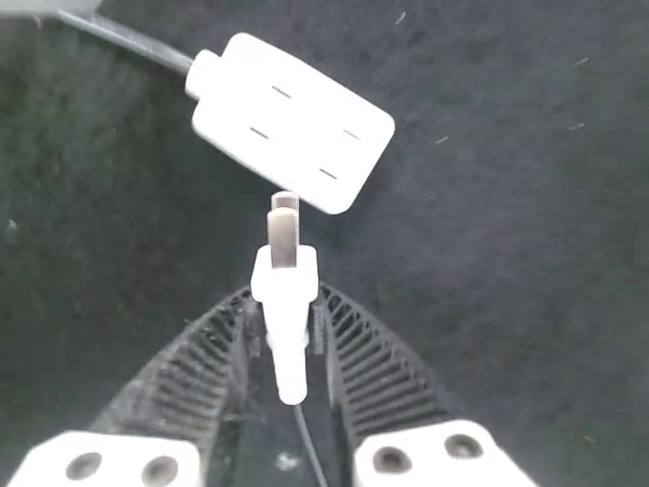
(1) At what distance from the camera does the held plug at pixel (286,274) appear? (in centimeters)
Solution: ~11.4 centimeters
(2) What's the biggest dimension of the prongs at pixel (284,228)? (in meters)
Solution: ~0.019 meters
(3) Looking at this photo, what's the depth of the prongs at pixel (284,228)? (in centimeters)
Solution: ~10.9 centimeters
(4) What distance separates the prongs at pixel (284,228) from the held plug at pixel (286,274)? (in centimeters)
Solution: ~1.2 centimeters
